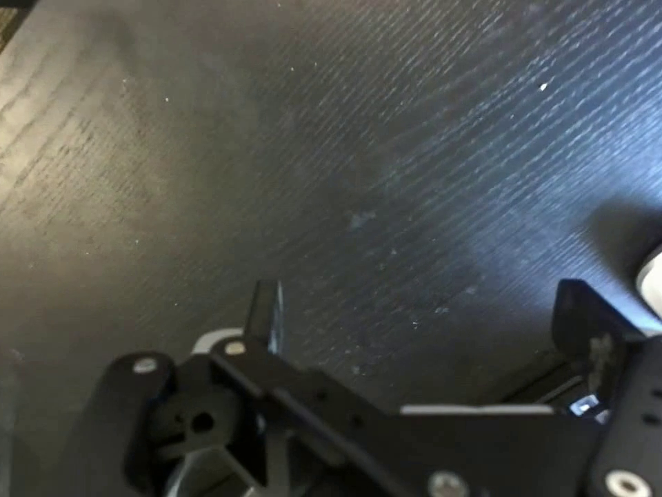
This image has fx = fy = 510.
1. How far away from the viewer does the spot at x=165, y=394 sit?
about 10.0 cm
2. Distance of the spot at x=421, y=462 from the lens?
about 7.3 cm
3. How far does the spot at x=336, y=137 lie from the point of view of this shot?
about 31.1 cm
